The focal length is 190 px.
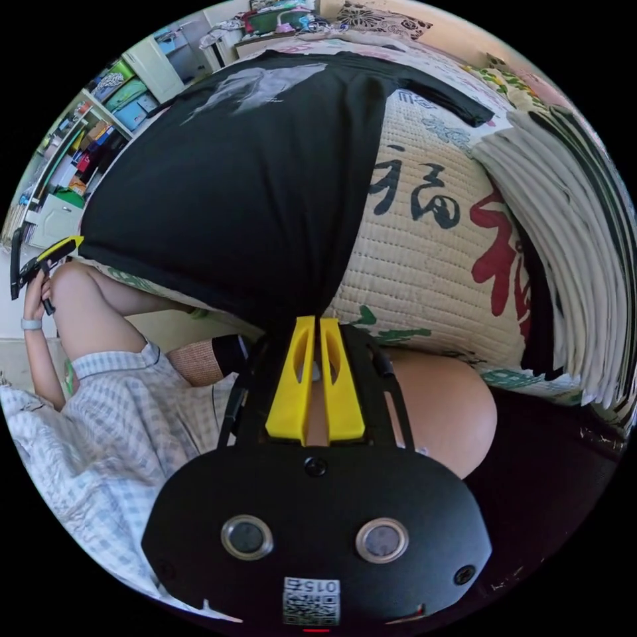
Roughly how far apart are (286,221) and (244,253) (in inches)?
1.95

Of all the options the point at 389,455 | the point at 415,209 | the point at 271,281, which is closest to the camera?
the point at 389,455

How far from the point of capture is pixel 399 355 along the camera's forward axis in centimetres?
18.7

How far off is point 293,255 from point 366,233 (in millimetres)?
63

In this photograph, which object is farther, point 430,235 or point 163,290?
point 163,290

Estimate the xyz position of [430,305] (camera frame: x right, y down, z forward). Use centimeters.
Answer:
(9.2, -1.3, 13.7)

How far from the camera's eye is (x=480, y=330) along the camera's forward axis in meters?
0.13

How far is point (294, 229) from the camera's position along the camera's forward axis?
5.65 inches

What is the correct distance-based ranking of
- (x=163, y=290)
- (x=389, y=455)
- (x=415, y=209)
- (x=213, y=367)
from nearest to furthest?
1. (x=389, y=455)
2. (x=415, y=209)
3. (x=163, y=290)
4. (x=213, y=367)

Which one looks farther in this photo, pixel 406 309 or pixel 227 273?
pixel 227 273

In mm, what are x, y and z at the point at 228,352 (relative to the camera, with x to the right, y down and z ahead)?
(-171, 59, 327)

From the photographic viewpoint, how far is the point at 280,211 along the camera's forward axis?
0.463 feet

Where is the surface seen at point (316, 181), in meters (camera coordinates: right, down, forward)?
(-0.002, -0.119, 0.132)

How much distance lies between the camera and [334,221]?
0.13m

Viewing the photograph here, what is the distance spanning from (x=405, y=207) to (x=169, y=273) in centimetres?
26.7

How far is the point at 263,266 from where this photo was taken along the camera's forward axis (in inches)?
6.42

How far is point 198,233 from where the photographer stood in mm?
155

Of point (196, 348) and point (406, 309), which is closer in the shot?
point (406, 309)

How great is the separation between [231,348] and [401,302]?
306 millimetres

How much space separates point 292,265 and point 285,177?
0.08 metres

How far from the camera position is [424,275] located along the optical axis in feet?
0.42

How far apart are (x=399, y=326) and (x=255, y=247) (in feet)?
0.48

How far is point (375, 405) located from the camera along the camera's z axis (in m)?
0.07
